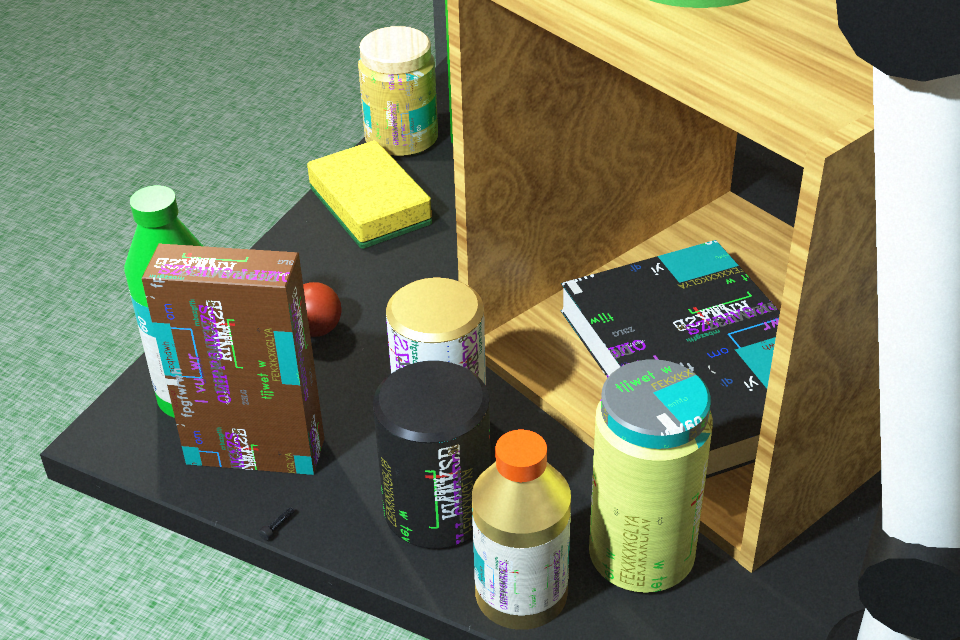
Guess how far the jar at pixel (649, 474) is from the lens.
about 31.2 inches
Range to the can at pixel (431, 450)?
about 32.9 inches
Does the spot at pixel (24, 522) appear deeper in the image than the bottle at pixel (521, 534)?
yep
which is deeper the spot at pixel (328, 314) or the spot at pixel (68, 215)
the spot at pixel (68, 215)
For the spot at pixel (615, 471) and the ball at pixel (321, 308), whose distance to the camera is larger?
the ball at pixel (321, 308)
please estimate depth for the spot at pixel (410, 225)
about 45.8 inches
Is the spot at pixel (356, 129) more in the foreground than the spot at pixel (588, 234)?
nope
